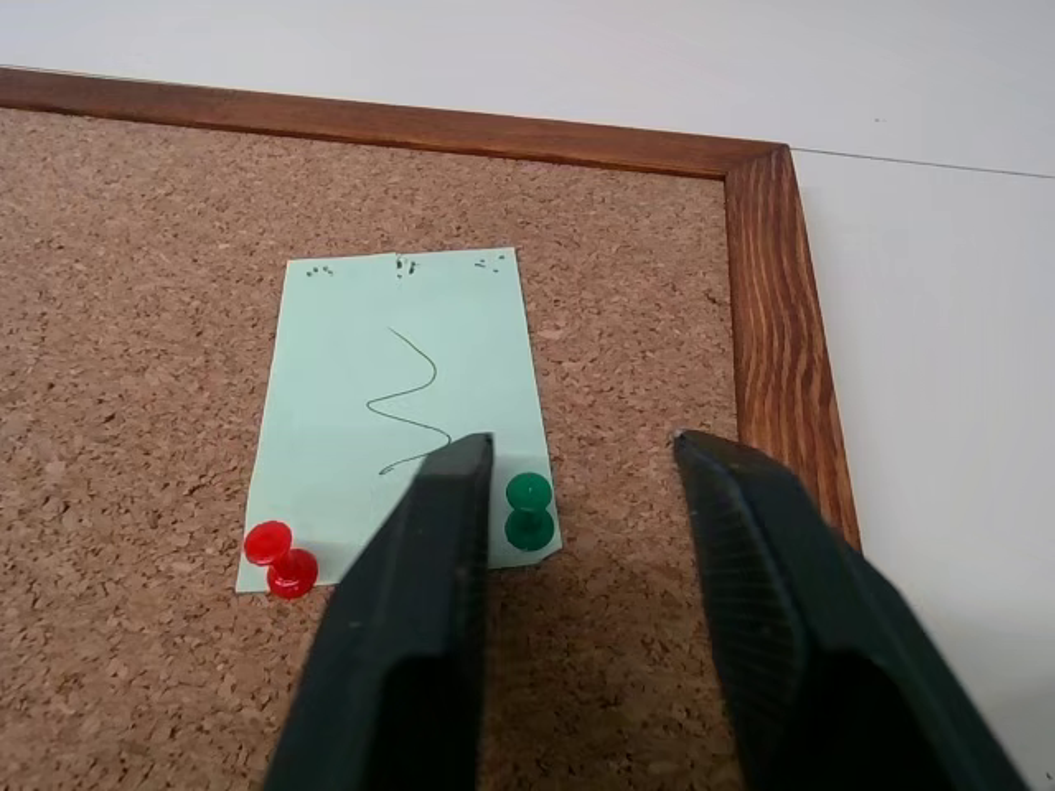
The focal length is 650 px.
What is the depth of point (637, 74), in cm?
22.7
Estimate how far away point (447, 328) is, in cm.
13.3
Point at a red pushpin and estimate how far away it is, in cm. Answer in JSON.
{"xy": [269, 542], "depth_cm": 9.0}
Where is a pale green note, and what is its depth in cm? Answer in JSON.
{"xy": [422, 328], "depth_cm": 13.2}
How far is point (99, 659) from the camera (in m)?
0.091
